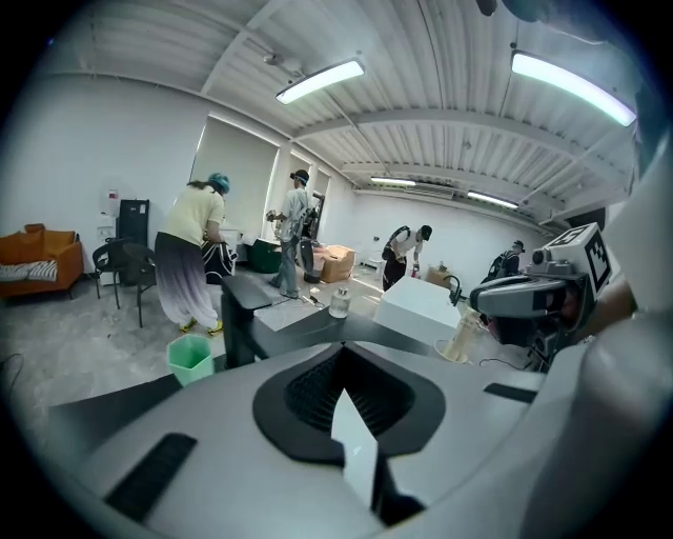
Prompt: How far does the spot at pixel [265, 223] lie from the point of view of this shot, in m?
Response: I'd estimate 3.1 metres.

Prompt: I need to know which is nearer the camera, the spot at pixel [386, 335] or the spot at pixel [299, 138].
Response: The spot at pixel [386, 335] is the nearer one.

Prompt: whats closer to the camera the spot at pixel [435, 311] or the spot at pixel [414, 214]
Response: The closer one is the spot at pixel [435, 311].

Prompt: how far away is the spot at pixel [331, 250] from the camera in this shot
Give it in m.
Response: It's about 3.5 metres away.

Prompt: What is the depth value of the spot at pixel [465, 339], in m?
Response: About 0.3 metres.

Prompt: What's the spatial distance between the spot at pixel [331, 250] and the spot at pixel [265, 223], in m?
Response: Just about 1.5 metres.

